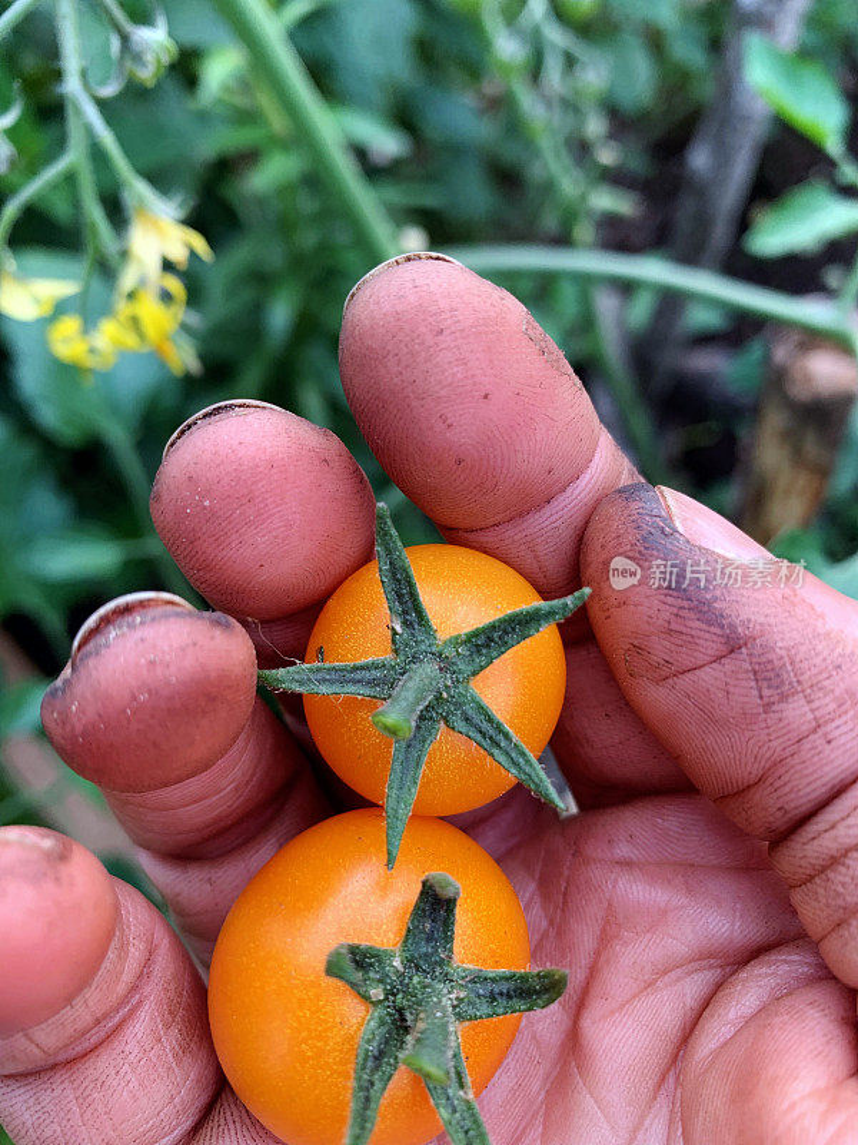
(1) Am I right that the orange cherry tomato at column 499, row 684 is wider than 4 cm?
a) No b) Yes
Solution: a
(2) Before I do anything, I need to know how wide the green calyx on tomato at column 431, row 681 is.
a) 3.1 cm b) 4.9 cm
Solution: a
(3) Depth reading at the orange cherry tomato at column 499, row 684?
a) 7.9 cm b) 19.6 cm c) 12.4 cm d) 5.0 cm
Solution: c
